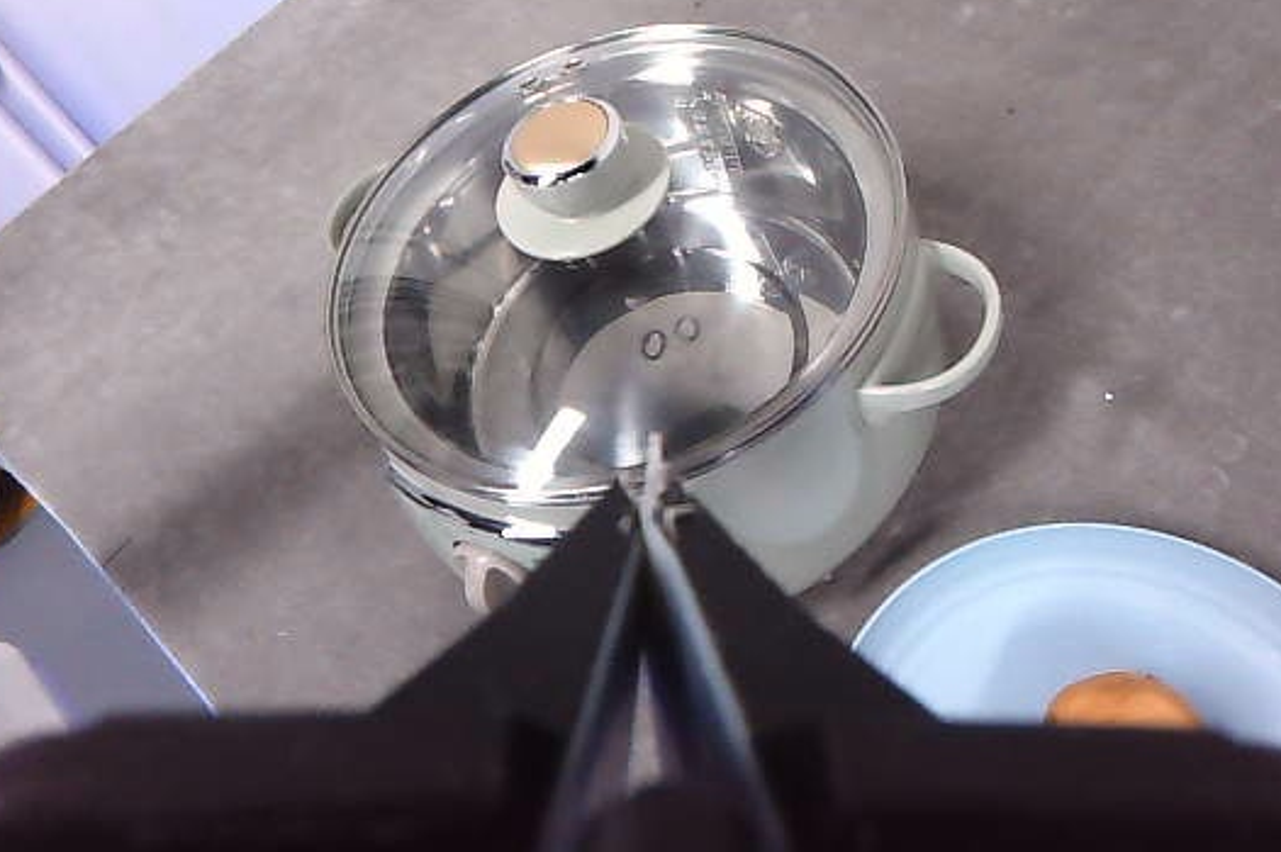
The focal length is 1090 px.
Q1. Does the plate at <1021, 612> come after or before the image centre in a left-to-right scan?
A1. After

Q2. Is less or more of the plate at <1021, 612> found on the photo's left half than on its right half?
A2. Less

